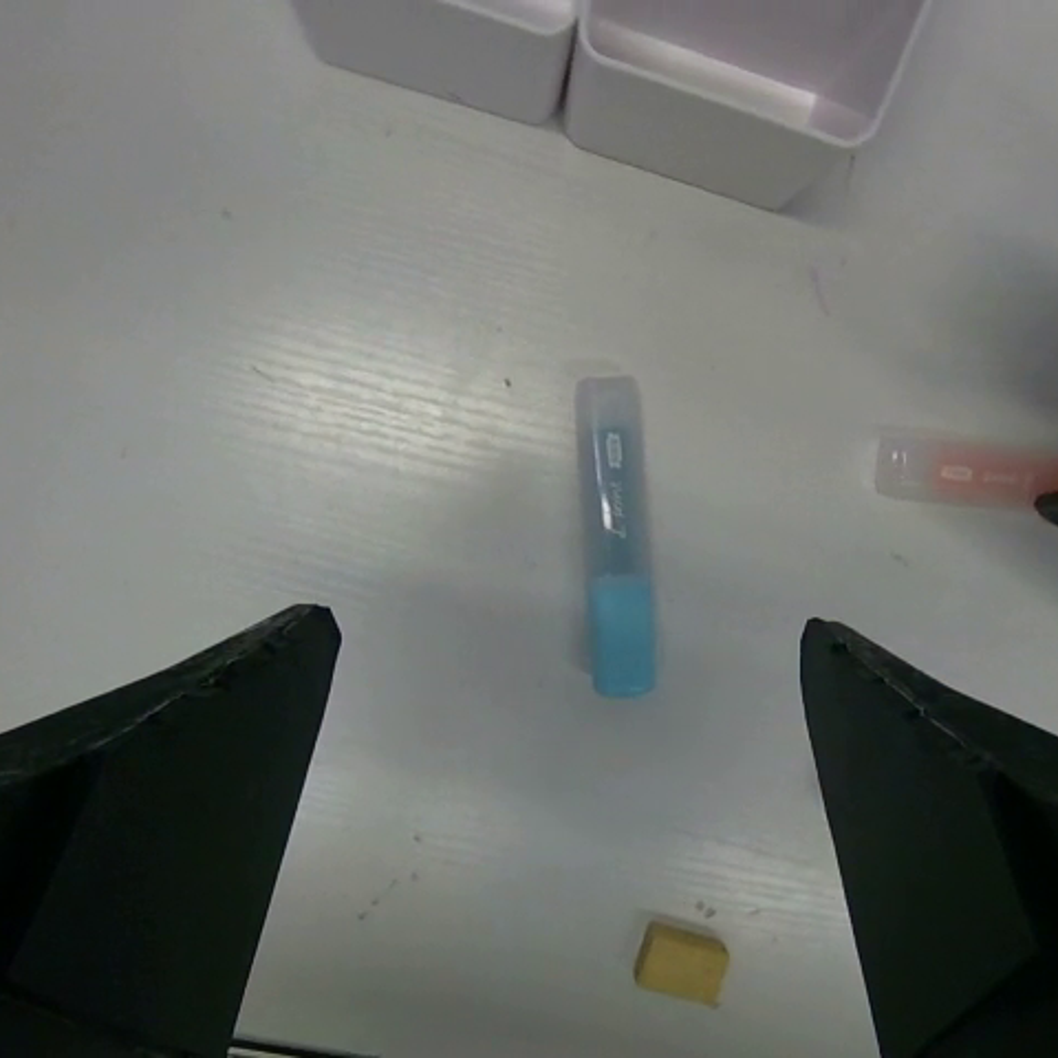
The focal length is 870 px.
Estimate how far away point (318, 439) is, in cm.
31.5
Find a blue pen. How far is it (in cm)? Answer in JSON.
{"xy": [609, 402], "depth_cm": 31.8}
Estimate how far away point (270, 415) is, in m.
0.31
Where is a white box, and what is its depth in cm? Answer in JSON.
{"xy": [717, 126], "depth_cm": 27.0}
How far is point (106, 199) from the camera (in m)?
0.30
